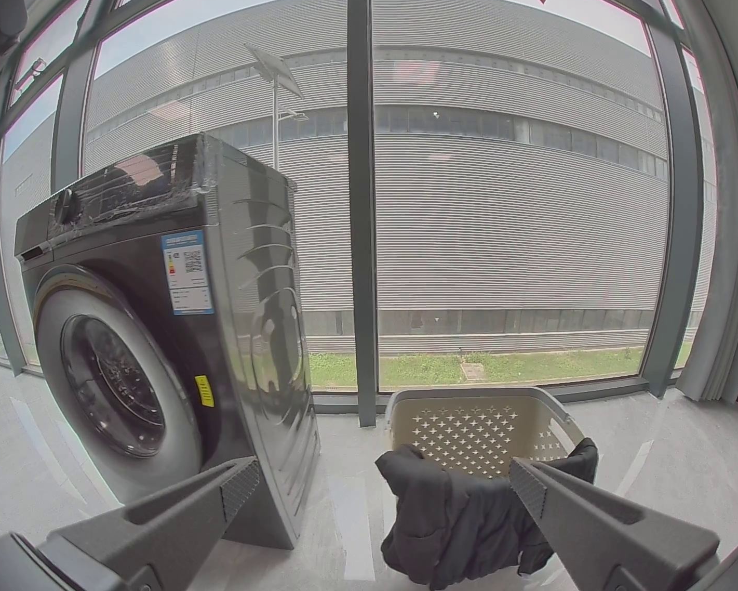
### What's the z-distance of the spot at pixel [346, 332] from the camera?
100.6 cm

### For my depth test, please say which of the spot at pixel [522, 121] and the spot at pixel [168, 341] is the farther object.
the spot at pixel [522, 121]

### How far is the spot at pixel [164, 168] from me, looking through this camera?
28.2 cm

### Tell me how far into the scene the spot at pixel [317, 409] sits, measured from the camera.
101.5 cm

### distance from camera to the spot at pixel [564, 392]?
97.6 cm

